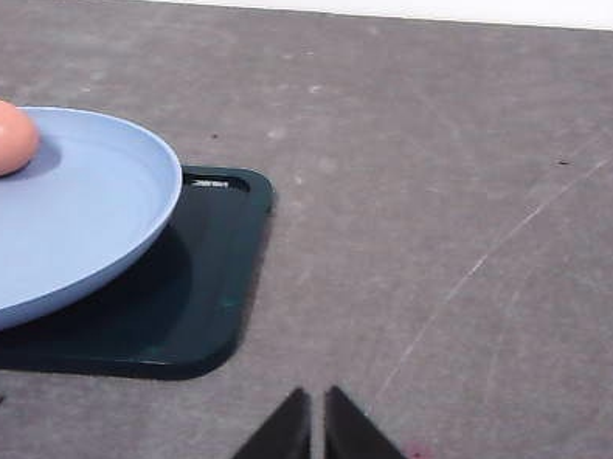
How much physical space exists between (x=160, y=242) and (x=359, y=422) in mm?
262

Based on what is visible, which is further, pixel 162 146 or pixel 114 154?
pixel 114 154

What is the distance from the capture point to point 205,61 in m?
0.585

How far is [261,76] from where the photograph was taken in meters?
0.562

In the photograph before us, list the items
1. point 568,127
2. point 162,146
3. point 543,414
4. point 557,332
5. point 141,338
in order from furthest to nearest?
point 568,127, point 162,146, point 557,332, point 141,338, point 543,414

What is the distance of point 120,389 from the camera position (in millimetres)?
278

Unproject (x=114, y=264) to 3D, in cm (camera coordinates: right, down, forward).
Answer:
(-7.9, 1.4, 28.8)

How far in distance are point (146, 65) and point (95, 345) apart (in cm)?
33.9

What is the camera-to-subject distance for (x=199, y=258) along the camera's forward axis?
13.61 inches

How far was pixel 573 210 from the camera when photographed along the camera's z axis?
404 mm

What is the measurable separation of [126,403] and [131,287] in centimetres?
6.7

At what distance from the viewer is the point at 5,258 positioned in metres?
0.335

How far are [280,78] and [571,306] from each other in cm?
31.5

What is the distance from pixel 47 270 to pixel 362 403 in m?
0.159

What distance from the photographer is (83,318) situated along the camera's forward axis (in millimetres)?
304

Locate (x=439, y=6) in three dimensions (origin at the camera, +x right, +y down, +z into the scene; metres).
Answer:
(0.132, -0.220, 0.699)

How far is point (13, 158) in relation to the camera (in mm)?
380

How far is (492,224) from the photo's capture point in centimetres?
38.8

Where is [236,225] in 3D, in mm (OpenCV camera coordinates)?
(-37, -2, 371)

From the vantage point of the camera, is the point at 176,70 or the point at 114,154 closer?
the point at 114,154

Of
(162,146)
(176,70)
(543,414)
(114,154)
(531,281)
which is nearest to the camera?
(543,414)

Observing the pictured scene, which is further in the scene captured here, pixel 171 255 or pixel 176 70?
pixel 176 70

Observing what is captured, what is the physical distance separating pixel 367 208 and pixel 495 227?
0.236ft
